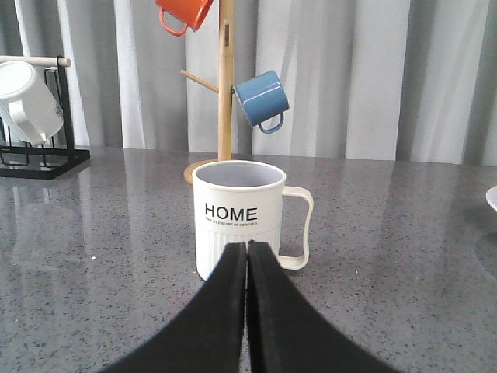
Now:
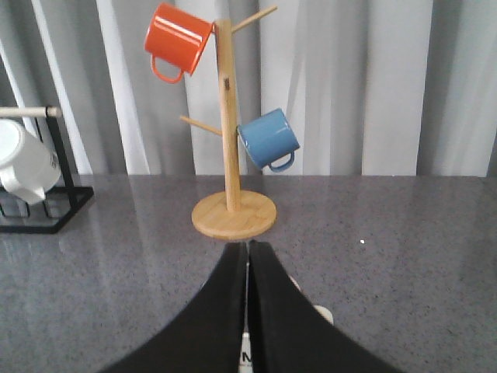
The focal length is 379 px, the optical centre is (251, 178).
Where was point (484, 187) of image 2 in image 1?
[458, 170]
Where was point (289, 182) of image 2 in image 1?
[277, 159]
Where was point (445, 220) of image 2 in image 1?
[420, 187]
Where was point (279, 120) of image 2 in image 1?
[273, 79]
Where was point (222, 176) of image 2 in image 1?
[214, 152]
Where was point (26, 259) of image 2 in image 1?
[22, 191]
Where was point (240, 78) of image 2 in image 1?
[237, 60]
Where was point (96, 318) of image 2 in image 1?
[88, 229]
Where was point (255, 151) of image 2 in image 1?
[248, 106]
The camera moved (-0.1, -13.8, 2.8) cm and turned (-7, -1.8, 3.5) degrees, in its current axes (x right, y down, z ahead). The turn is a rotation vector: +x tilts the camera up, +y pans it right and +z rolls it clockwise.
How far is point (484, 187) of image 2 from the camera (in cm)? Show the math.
In image 1: (458, 170)
Lens distortion: small
Corrected for the turn = (458, 170) rotated by (7, 1.8, -3.5) degrees = (474, 109)
Shift in y = 109 - 187 = -78 px
Pixels from centre = 109 - 178 = -69 px
Depth = (focal length * move down - pixels from centre * move ahead) / shift = (379 * (-13.8) - (-69) * 2.8) / (-78) = (-5230.2 - (-193.2)) / (-78) = -5037 / (-78) = 64.6 cm
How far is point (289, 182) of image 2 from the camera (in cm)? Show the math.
In image 1: (277, 159)
Lens distortion: small
Corrected for the turn = (277, 159) rotated by (7, 1.8, -3.5) degrees = (287, 110)
Shift in y = 110 - 182 = -72 px
Pixels from centre = 110 - 178 = -68 px
Depth = (focal length * move down - pixels from centre * move ahead) / shift = (379 * (-13.8) - (-68) * 2.8) / (-72) = (-5230.2 - (-190.4)) / (-72) = -5039.8 / (-72) = 70.0 cm
